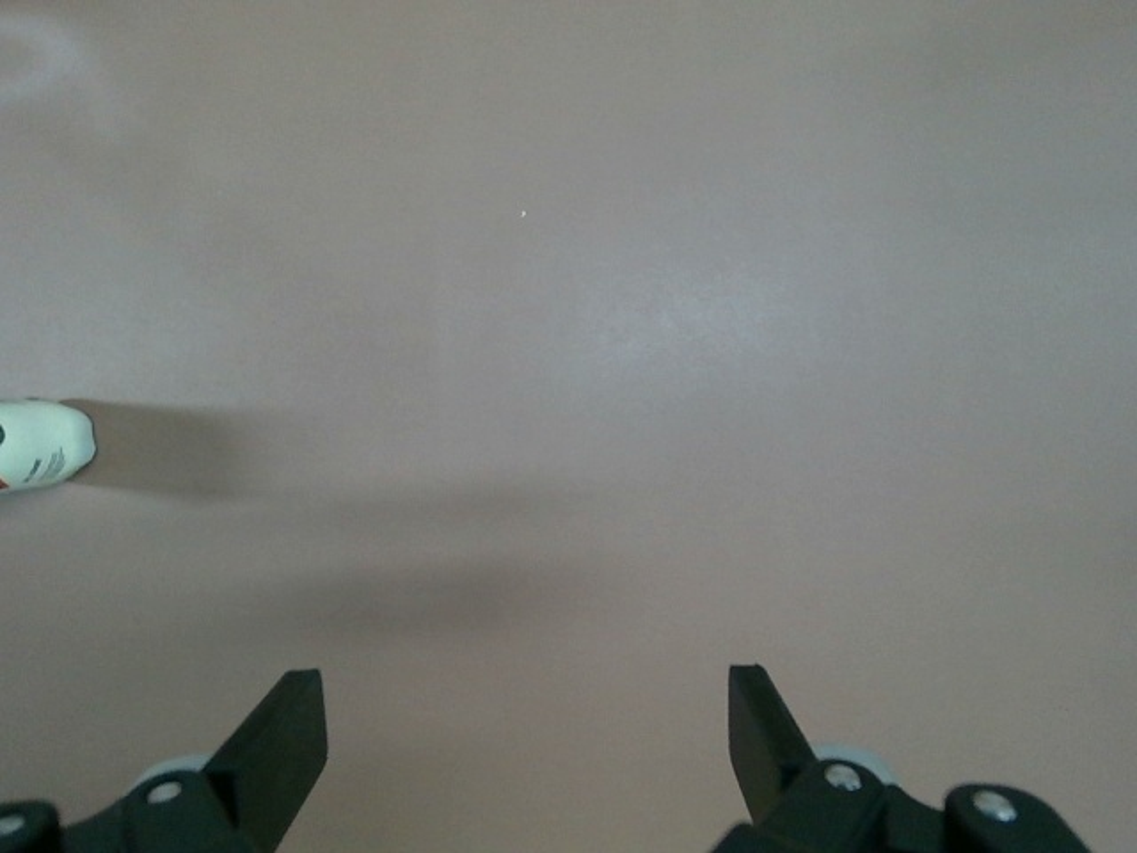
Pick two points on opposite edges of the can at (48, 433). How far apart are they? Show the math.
Real span ≈ 6.9 cm
Edges: (48, 402), (48, 486)
Span in the image = 486 − 402 = 84 px
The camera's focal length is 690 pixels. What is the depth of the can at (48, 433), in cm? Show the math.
Depth = focal length × real span / span in the image = 690 × 6.9 / 84 = 56.7 cm
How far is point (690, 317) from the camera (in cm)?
59.8
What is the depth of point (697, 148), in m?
0.590
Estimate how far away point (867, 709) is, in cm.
61.6
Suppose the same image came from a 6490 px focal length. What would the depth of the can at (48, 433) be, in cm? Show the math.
Depth = focal length × real span / span in the image = 6490 × 6.9 / 84 = 533.1 cm
